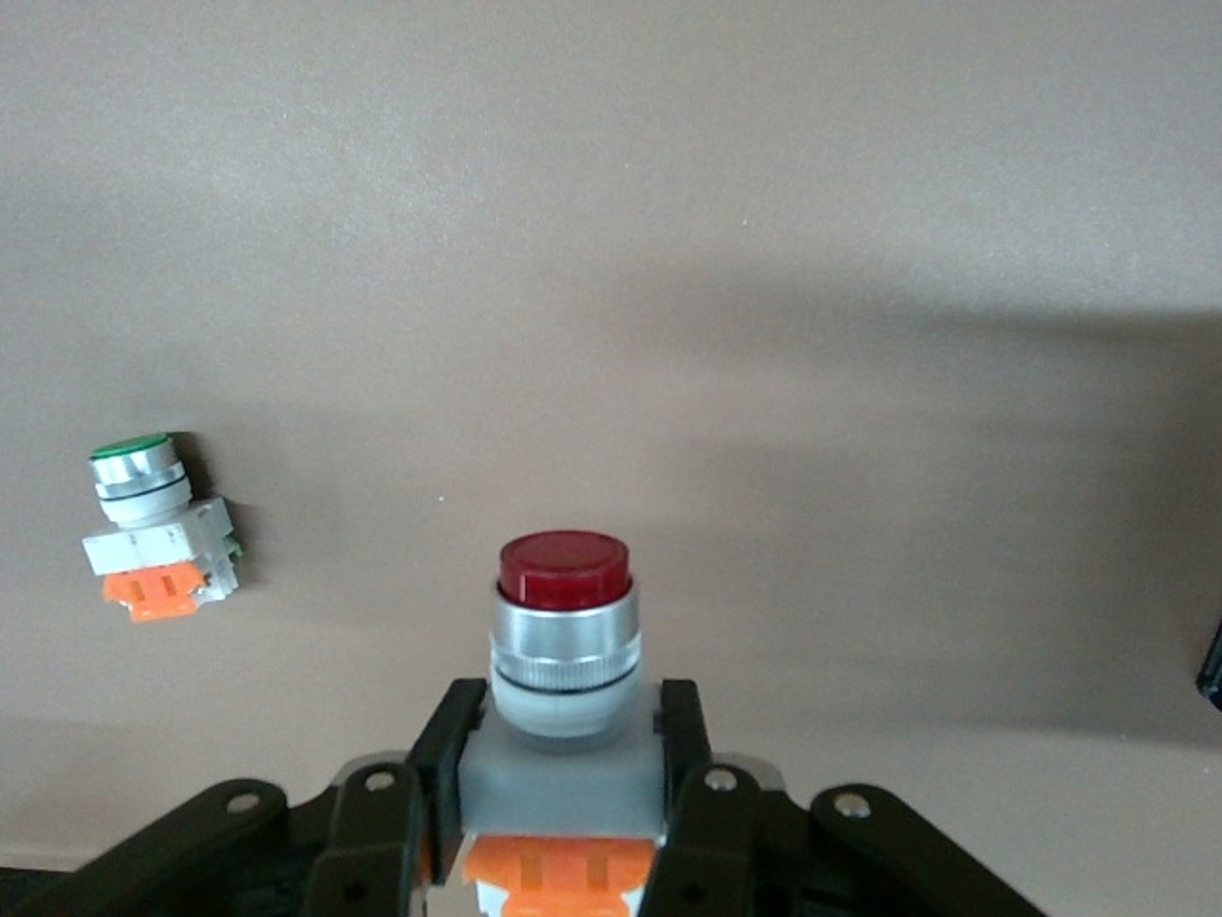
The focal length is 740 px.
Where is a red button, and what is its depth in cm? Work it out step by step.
Position in the image: (554, 572)
Edge pixels: (501, 571), (629, 571)
Size in pixels = 629 - 501 = 128 px
Real size ≈ 2.3 cm
Depth = focal length * real size / size in pixels = 740 * 2.3 / 128 = 13.3 cm
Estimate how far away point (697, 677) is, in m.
0.303
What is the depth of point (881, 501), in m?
0.281
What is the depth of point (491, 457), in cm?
27.6
